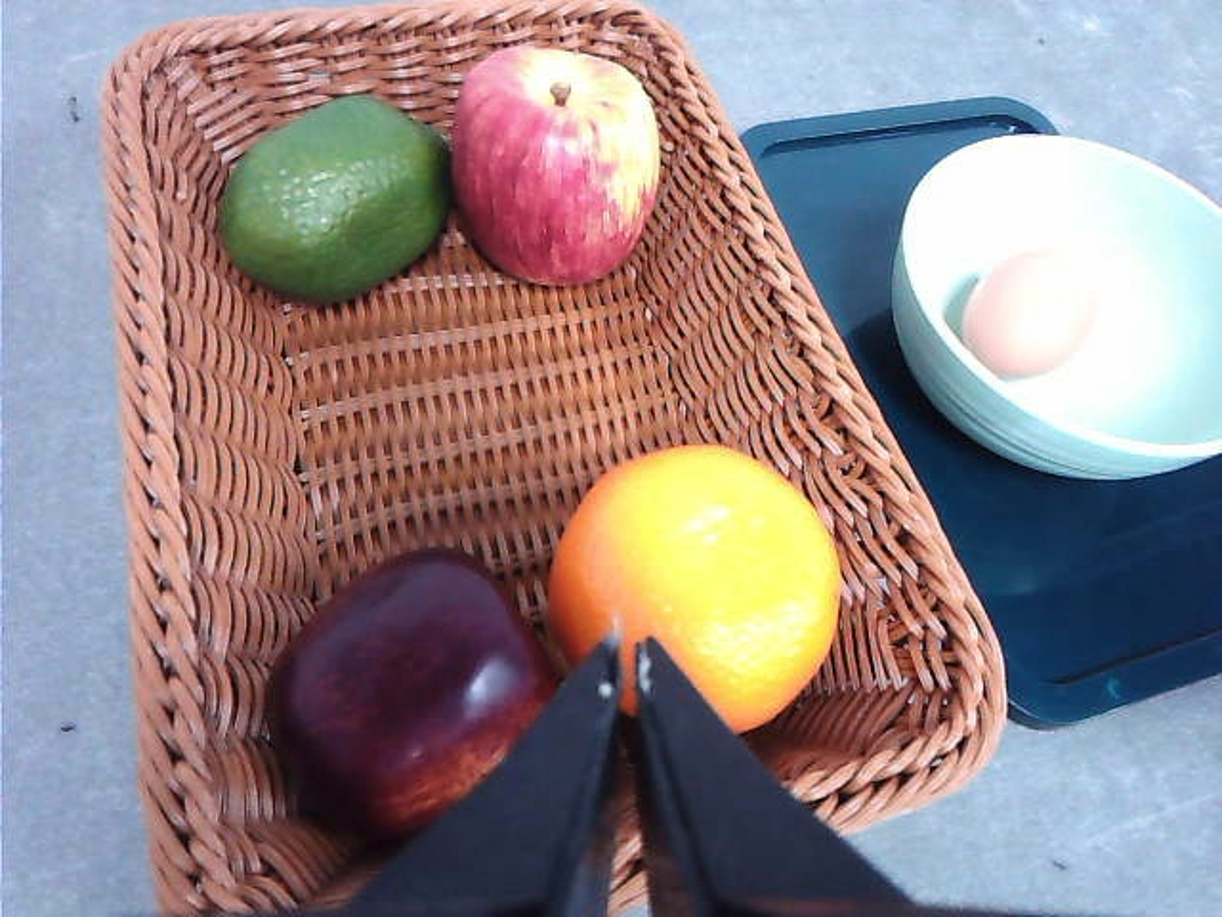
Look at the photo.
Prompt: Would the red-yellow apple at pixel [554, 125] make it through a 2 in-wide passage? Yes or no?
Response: No

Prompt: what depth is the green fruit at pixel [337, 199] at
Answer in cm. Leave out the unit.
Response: 26.9

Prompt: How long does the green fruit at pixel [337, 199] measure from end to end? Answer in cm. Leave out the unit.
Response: 7.9

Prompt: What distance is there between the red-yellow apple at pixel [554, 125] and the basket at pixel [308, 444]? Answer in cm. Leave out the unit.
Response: 12.8

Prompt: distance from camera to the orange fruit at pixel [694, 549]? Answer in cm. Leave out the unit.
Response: 21.4

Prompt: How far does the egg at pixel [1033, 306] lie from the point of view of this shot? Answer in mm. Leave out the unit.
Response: 338

